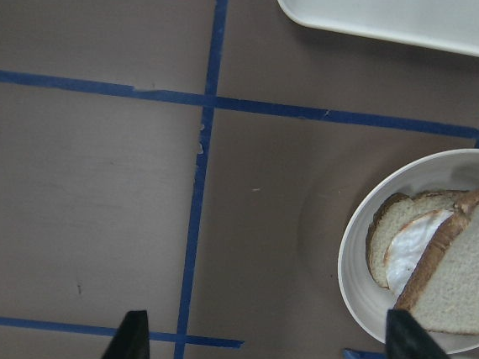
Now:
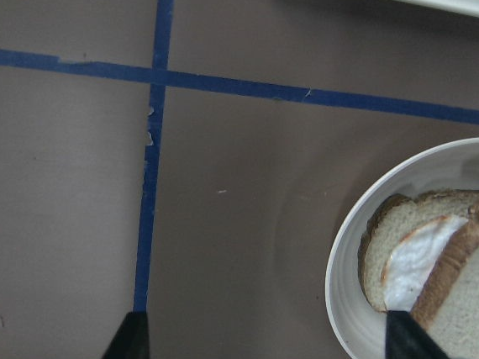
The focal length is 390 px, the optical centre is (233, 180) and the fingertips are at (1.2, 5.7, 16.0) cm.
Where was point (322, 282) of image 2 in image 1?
[335, 263]
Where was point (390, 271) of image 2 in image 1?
[391, 254]
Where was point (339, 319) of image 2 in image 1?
[350, 293]
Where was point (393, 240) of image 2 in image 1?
[394, 230]
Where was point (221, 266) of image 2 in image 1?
[254, 248]
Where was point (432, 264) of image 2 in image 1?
[424, 247]
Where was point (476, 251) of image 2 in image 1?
[458, 237]
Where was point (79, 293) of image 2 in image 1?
[141, 268]
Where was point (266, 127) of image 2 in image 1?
[293, 139]
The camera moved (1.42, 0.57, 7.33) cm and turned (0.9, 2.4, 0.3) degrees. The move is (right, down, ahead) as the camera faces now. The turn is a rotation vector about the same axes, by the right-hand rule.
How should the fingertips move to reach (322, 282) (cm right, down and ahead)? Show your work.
Same point in image 1: (335, 263)
Lens distortion: small, but the parallax is too slight for a reliable depth
Depth ≈ 30.3 cm
Right of the camera = (x - centre x) × depth / focal length = (322 - 233) × 30.3 / 390 = 6.9 cm
Down from the camera = (y - centre y) × depth / focal length = (282 - 180) × 30.3 / 390 = 7.9 cm
Offset = (right, down, depth) - fingertips = (6.9, 7.9, 30.3) - (1.2, 5.7, 16.0) = (5.7, 2.2, 14.3) cm
Between the fingers? no
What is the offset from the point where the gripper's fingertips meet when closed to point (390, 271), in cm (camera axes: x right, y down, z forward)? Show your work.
Same point in image 1: (391, 254)
Lens distortion: small
Without the rotation = (391, 254) rotated by (-0.9, -2.4, -0.3) degrees = (373, 258)
Disparity in x = 373 - 390 = -17 px
Pixels from centre = 373 - 233 = 140 px
Depth = (focal length × move right - pixels from centre × move ahead) / disparity = (390 × 1.42 - 140 × 7.33) / (-17) = (553.8 - 1026.2) / (-17) = -472.4 / (-17) = 27.8 cm
Right of the camera = (x - centre x) × depth / focal length = (390 - 233) × 27.8 / 390 = 11.2 cm
Down from the camera = (y - centre y) × depth / focal length = (271 - 180) × 27.8 / 390 = 6.5 cm
Offset = (right, down, depth) - fingertips = (11.2, 6.5, 27.8) - (1.2, 5.7, 16.0) = (10.0, 0.8, 11.8) cm
Between the fingers? no
